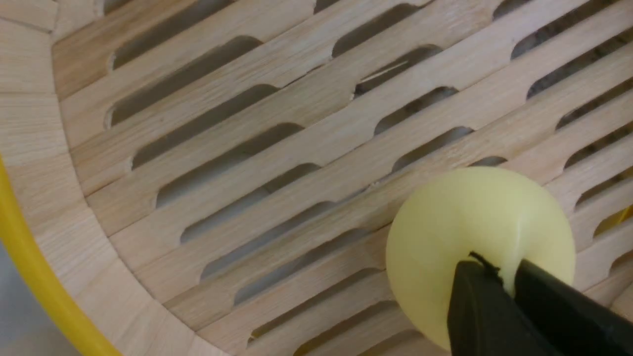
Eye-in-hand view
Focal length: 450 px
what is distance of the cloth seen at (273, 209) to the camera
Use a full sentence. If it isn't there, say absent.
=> absent
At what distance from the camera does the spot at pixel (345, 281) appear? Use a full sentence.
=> The spot at pixel (345, 281) is at a depth of 16 cm.
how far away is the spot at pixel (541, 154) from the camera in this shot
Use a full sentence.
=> The depth of the spot at pixel (541, 154) is 15 cm.
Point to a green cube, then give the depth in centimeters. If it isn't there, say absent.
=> absent
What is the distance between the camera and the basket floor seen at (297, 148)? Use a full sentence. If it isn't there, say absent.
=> From where the picture was taken, the basket floor seen at (297, 148) is about 14 cm away.
